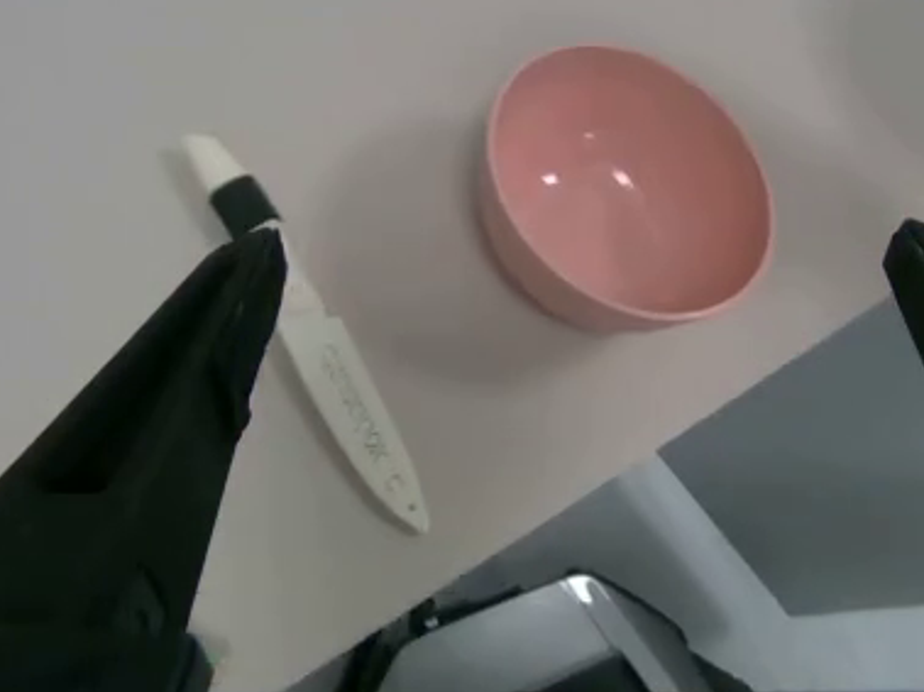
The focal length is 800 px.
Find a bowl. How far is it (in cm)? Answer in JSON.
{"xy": [622, 182], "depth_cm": 48.7}
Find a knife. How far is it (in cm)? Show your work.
Position in the image: (311, 331)
Edge pixels: (283, 346), (338, 318)
Size in pixels = sqrt((338 - 283)^2 + (346 - 318)^2) = 62 px
Real size: about 3.0 cm
Distance from the camera = focal length * real size / size in pixels = 800 * 3.0 / 62 = 38.7 cm
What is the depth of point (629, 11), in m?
0.642
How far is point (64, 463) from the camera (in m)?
0.083
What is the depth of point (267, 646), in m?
0.321
